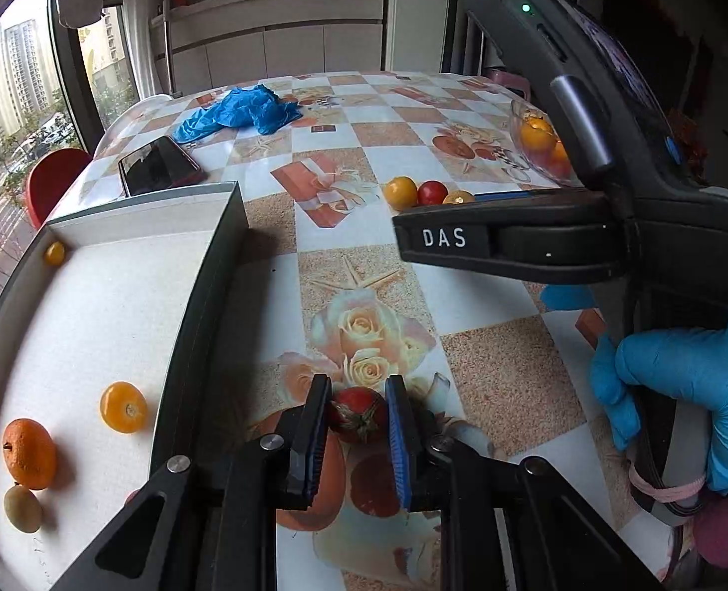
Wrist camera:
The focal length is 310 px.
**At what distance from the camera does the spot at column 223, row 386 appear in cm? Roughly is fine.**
Roughly 12 centimeters.

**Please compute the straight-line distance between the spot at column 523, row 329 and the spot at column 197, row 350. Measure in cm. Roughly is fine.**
Roughly 16 centimeters.

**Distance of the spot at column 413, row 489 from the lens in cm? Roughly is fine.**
Roughly 6 centimeters.

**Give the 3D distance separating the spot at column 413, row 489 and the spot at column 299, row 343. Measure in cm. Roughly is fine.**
Roughly 9 centimeters.

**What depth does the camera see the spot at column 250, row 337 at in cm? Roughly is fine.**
Roughly 14 centimeters.

